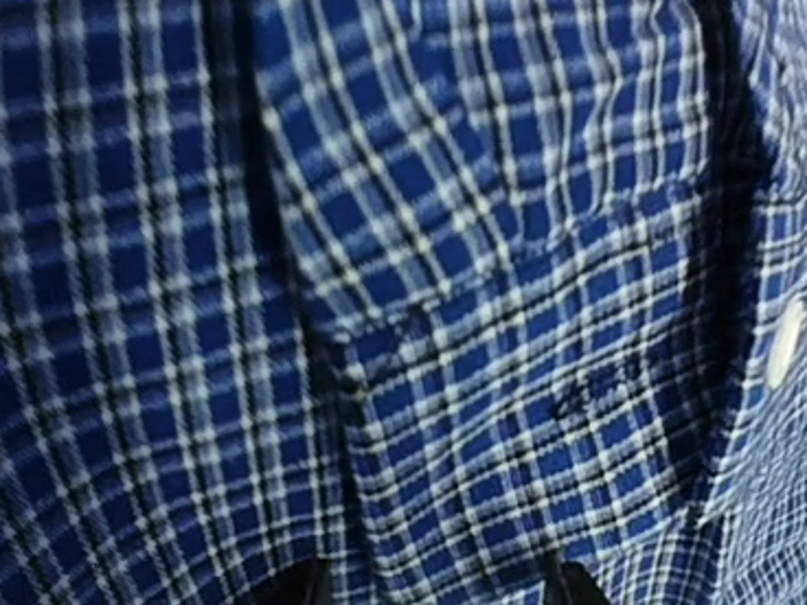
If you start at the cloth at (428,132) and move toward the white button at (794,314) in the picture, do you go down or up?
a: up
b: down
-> b
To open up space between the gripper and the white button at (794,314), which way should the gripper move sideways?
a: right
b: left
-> b
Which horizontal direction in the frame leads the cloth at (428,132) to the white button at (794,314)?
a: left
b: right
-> b
